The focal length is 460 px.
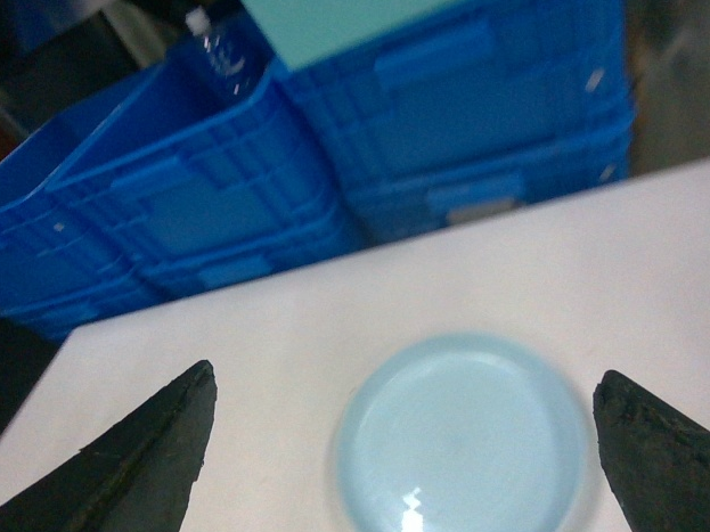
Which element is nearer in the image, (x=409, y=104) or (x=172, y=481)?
(x=172, y=481)

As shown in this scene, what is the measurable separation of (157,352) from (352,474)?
13.65 inches

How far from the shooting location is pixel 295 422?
42.2 cm

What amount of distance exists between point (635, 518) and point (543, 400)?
27.4 cm

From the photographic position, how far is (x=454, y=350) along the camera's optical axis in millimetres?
402

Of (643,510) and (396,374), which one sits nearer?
(643,510)

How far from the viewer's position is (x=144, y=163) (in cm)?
49.6

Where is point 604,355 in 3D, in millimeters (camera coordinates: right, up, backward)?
(189, -69, -342)

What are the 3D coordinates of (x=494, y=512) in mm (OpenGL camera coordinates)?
(94, -166, -302)

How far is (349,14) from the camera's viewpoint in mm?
392

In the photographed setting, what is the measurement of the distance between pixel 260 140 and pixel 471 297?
0.860ft

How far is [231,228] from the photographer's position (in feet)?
1.84

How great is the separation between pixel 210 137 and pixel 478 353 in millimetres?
332

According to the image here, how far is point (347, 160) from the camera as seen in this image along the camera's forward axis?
0.51m

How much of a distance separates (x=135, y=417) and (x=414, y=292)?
405 millimetres

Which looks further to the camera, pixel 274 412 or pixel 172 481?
pixel 274 412

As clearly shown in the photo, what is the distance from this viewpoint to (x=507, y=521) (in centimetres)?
29.5

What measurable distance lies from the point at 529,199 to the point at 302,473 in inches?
14.27

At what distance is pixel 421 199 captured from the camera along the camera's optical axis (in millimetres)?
530

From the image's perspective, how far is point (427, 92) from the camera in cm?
44.1

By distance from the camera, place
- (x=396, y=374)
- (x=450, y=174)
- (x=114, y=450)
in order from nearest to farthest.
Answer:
(x=114, y=450) → (x=396, y=374) → (x=450, y=174)

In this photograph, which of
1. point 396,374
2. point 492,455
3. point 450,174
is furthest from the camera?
point 450,174

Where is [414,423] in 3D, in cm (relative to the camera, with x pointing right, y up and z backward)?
(4.9, -12.9, -37.1)
